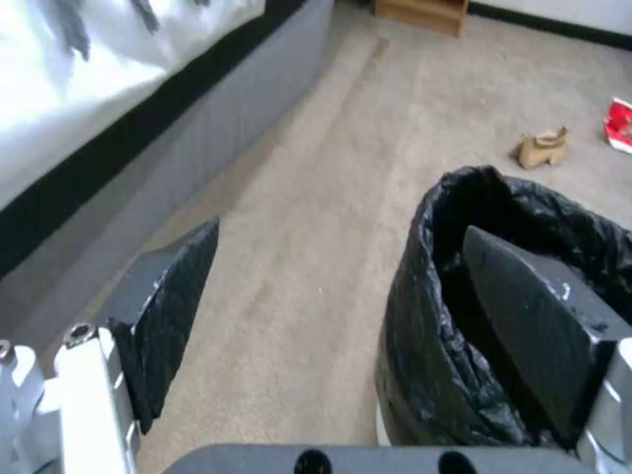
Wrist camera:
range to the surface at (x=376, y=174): 82.3cm
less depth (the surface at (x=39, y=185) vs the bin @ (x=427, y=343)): The bin @ (x=427, y=343)
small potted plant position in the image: Not in frame
